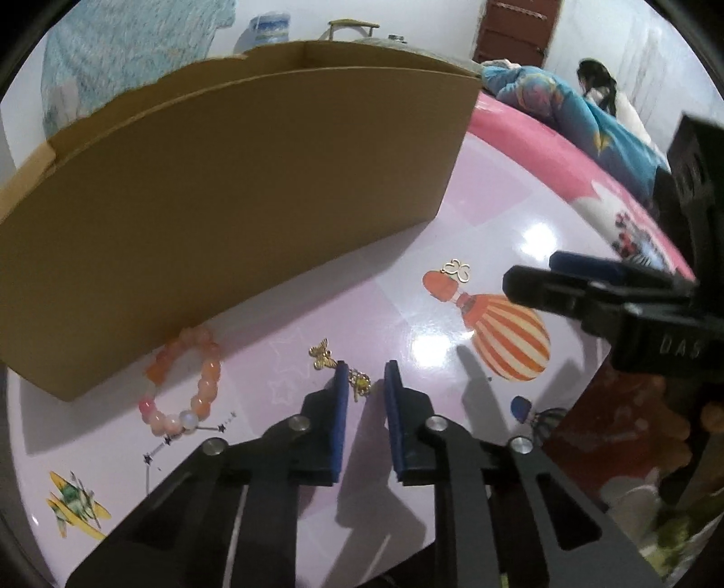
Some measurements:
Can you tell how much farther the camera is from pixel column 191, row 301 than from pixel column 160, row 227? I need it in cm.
Around 4cm
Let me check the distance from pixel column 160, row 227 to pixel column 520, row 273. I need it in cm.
Around 14cm
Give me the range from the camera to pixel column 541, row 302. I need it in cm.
Around 10cm
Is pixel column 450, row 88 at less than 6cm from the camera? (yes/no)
No
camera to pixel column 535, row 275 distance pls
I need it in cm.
Around 10cm
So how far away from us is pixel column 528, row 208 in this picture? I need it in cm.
Around 22cm
